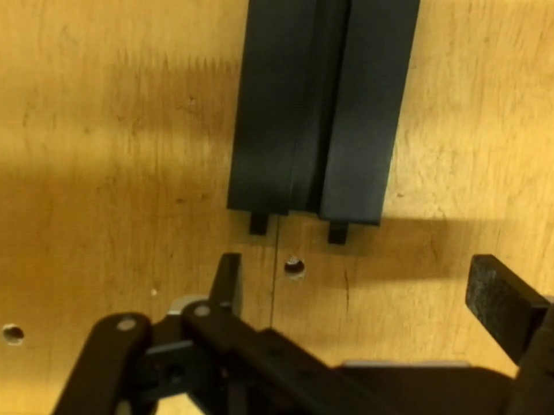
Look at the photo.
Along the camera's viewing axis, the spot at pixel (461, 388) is 0.087 metres out.
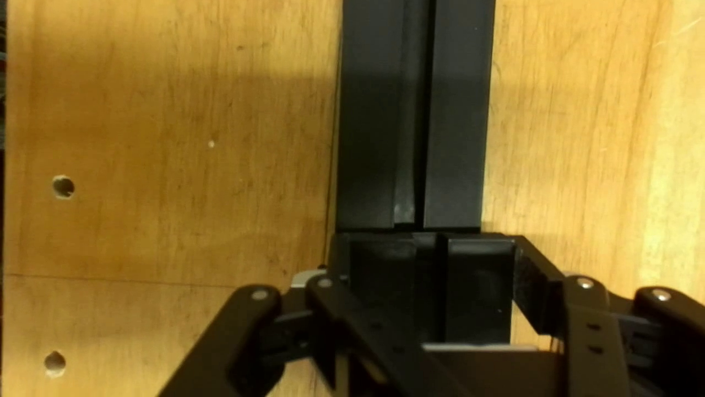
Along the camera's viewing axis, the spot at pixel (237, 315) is 0.103 metres out.
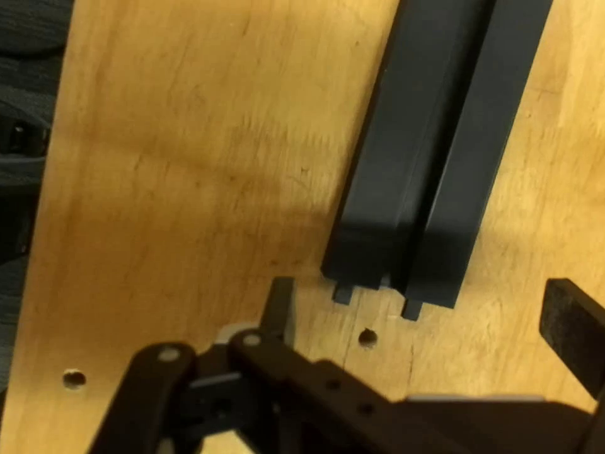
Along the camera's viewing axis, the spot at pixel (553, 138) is 0.220 metres out.
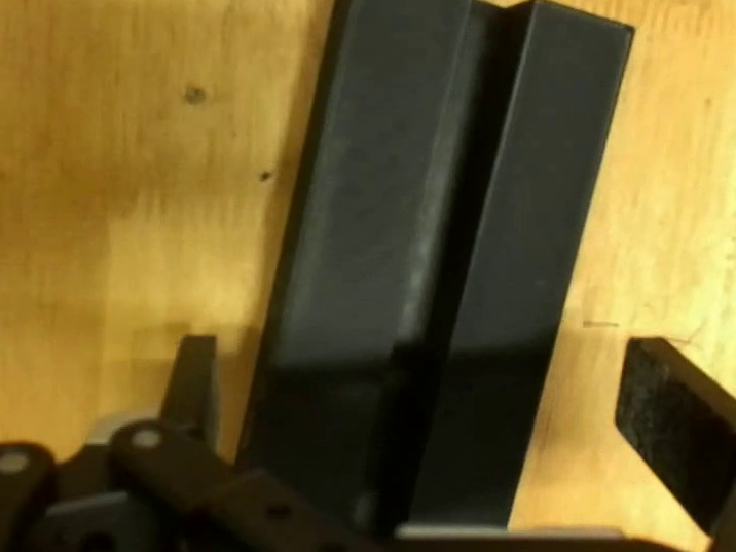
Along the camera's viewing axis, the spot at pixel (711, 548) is 0.087 metres out.
